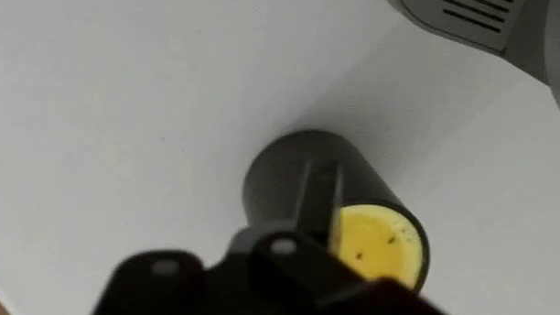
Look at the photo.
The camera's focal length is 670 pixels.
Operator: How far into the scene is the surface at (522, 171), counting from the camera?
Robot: 501 millimeters
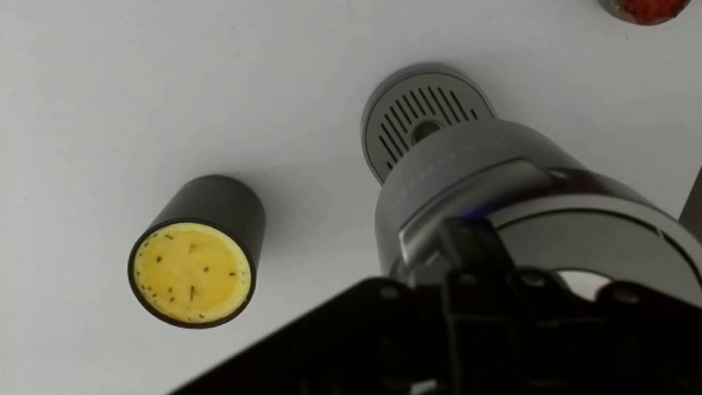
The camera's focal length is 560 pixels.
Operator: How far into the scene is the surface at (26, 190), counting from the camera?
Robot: 499 millimeters
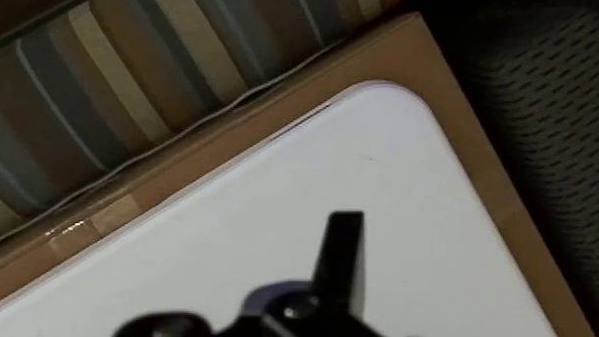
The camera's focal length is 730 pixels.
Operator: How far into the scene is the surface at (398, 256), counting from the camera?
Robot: 606 millimeters
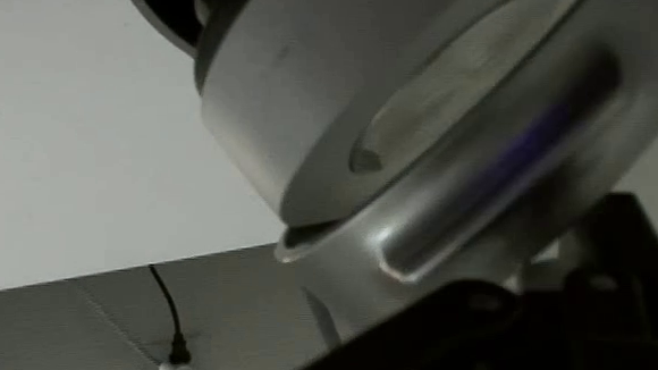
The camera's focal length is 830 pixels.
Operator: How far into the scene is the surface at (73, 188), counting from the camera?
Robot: 628 millimeters
